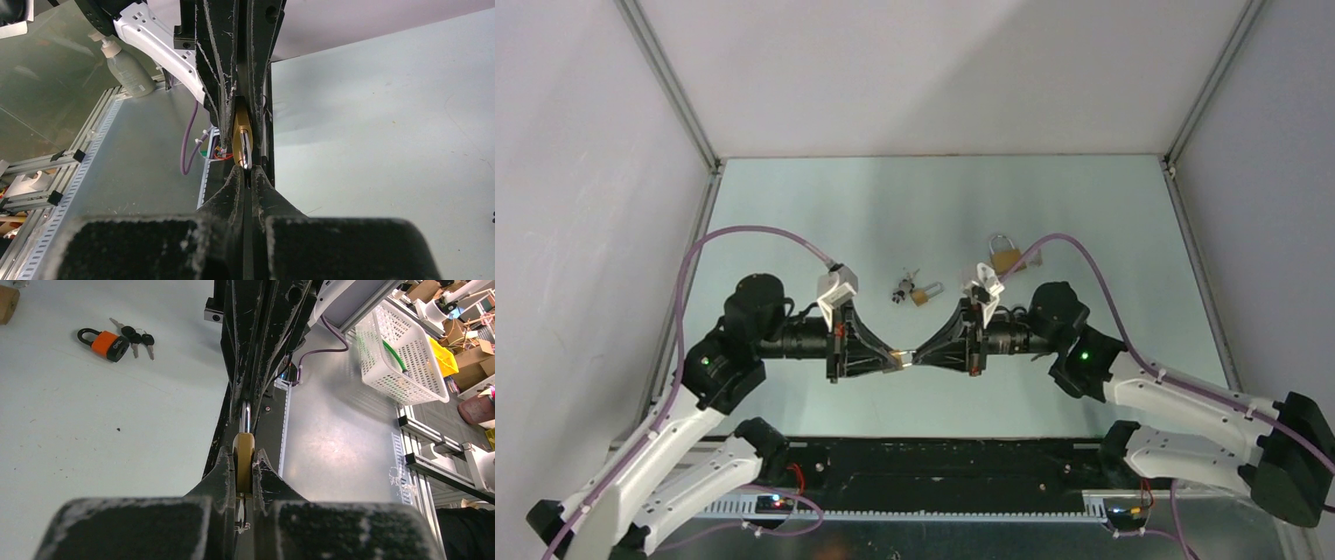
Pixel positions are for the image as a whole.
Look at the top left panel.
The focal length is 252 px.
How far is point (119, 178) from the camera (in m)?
0.574
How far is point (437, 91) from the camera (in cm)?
45.1
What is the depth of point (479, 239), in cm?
30.1
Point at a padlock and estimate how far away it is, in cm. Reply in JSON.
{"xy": [240, 137], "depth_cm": 14.7}
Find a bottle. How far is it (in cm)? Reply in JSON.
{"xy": [125, 67], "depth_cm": 68.7}
